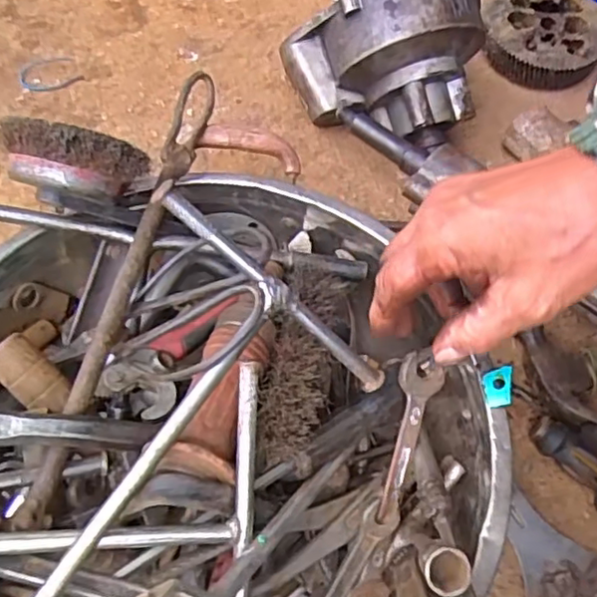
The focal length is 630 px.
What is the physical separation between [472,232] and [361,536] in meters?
0.174

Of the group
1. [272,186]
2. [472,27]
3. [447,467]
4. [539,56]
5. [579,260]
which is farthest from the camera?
[539,56]

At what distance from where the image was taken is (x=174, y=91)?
2.026 feet

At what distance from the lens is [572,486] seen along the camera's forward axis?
464mm

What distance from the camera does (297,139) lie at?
601mm

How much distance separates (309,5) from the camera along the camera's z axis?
27.27 inches

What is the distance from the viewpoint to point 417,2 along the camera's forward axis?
0.494m

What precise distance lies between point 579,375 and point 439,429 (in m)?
0.144

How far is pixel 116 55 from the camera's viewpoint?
2.070ft

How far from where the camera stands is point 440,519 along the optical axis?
0.320m

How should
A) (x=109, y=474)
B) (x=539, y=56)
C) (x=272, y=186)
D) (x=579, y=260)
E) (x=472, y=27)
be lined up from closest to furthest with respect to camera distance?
(x=579, y=260)
(x=109, y=474)
(x=272, y=186)
(x=472, y=27)
(x=539, y=56)

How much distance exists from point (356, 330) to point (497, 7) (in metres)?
0.438

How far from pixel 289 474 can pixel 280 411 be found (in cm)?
3.4

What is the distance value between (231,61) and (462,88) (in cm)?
24.6

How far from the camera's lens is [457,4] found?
0.504 meters

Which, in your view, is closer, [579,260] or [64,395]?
[579,260]

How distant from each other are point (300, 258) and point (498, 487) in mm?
173

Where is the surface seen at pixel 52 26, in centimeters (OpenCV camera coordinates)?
(-26.0, -28.8, 65.0)

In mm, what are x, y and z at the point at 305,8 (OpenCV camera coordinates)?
(8, -324, 690)

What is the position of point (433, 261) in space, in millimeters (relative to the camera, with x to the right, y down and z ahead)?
(62, -17, 288)

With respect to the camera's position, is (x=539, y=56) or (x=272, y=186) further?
(x=539, y=56)

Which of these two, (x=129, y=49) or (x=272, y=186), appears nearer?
(x=272, y=186)

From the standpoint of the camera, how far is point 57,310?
0.421m
